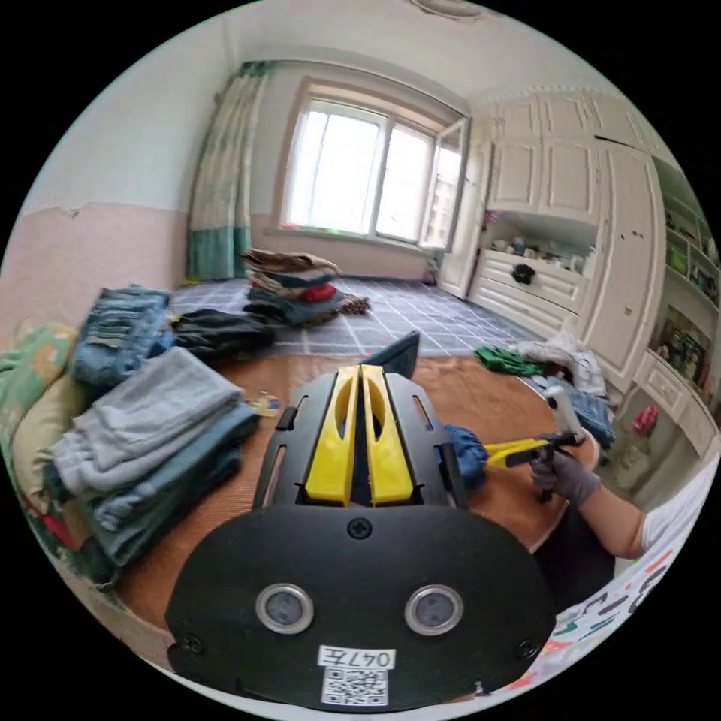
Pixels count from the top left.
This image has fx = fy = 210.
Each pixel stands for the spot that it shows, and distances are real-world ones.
spatial distance pixel column 254, row 472 to pixel column 315, row 300:
86.0 centimeters
pixel column 254, row 472 observed depth:
37.4 centimeters
viewer distance to pixel column 493, row 505:
37.7 centimeters
sensor-to-pixel column 217, row 300 distance:
133.7 centimeters
which farther pixel column 232, row 406 vs pixel column 222, row 342:
pixel column 222, row 342
sensor-to-pixel column 315, row 300 distance:
103.0 centimeters
camera range to pixel column 449, row 369:
95.3 centimeters
